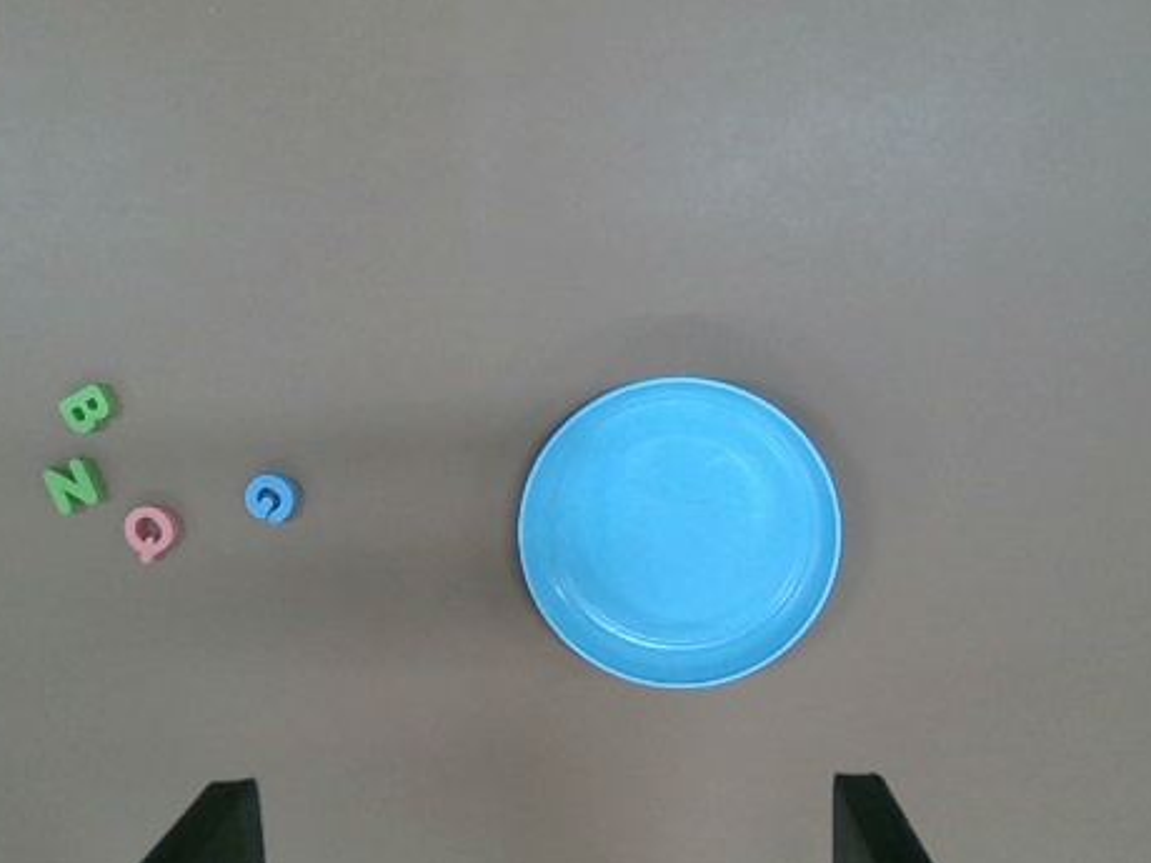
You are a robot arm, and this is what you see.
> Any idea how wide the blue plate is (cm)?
19.7 centimeters
